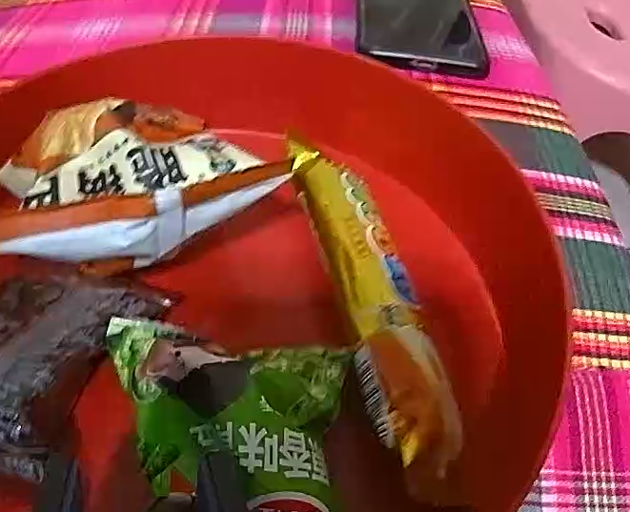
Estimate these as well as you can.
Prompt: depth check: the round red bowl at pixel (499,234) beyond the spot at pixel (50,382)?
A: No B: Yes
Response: B

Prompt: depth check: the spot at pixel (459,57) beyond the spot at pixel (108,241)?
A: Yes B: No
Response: A

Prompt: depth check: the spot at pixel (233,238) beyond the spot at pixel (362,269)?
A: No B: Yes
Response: B

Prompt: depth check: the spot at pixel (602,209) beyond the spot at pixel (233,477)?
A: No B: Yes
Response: B

